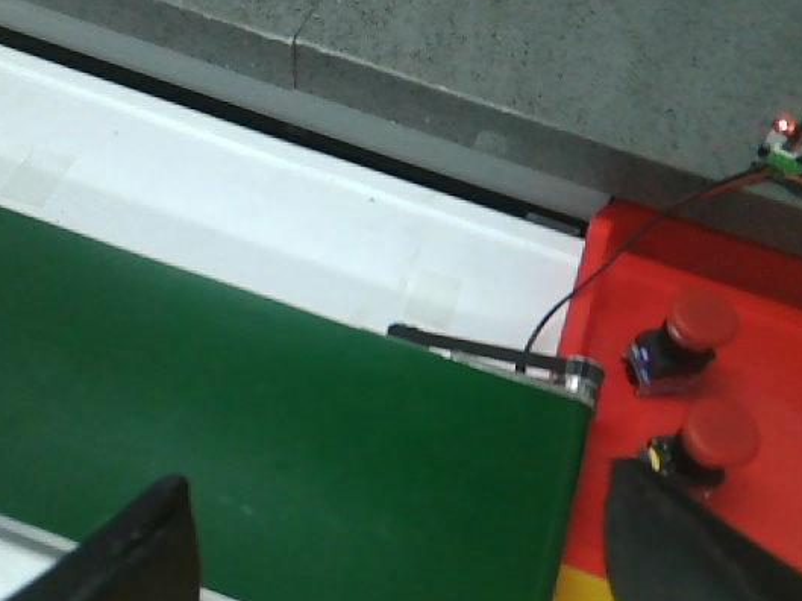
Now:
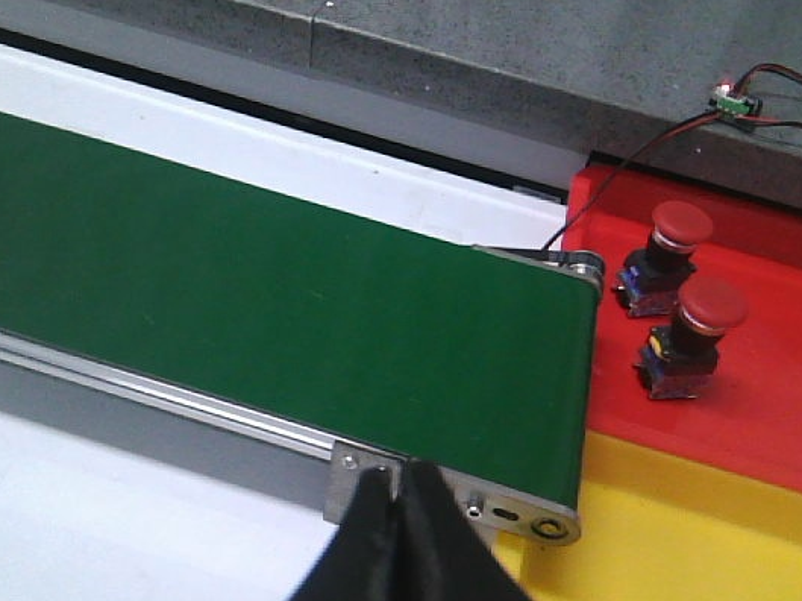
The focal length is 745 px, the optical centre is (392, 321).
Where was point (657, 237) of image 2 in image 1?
[671, 331]
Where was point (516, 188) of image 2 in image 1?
[529, 217]
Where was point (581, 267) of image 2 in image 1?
[574, 381]
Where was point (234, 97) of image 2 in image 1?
[218, 103]
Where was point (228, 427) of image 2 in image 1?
hidden
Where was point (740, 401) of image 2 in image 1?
[747, 510]
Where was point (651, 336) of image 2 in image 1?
[651, 446]
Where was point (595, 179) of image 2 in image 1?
[616, 226]
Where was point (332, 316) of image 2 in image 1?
[286, 462]
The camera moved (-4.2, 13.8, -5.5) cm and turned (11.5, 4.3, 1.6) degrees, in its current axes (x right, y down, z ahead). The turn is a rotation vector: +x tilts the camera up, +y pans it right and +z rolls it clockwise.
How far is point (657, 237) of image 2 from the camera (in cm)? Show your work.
Match in image 1: (671, 331)
Lens distortion: small
Corrected for the turn = (671, 331) rotated by (-11.5, -4.3, -1.6) degrees = (616, 474)
Shift in y = 474 − 237 = 237 px
Pixels from centre = 474 − 321 = 153 px
Depth = (focal length × move down − pixels from centre × move ahead) / shift = (745 × 13.8 − 153 × (-5.5)) / 237 = (10281 − (-841.5)) / 237 = 11122.5 / 237 = 46.9 cm
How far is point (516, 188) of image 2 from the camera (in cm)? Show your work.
Match in image 1: (529, 217)
Lens distortion: small
Corrected for the turn = (529, 217) rotated by (-11.5, -4.3, -1.6) degrees = (470, 365)
Shift in y = 365 − 188 = 177 px
Pixels from centre = 365 − 321 = 44 px
Depth = (focal length × move down − pixels from centre × move ahead) / shift = (745 × 13.8 − 44 × (-5.5)) / 177 = (10281 − (-242)) / 177 = 10523 / 177 = 59.5 cm
